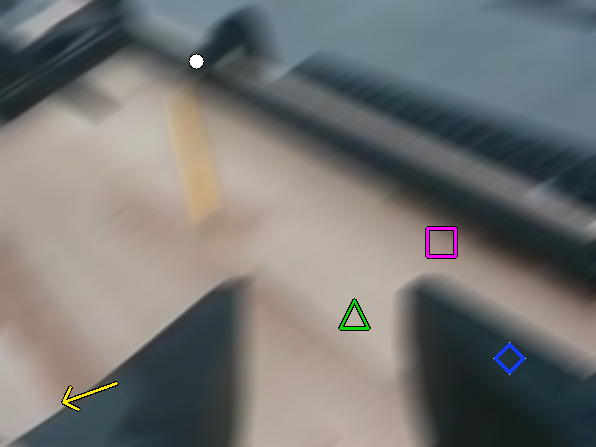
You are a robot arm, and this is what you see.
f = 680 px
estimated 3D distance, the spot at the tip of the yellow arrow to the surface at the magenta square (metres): 0.23
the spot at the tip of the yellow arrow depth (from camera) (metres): 0.37
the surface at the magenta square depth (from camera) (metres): 0.39
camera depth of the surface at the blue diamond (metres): 0.08
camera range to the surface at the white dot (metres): 0.54
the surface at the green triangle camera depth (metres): 0.36
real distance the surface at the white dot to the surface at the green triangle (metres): 0.27
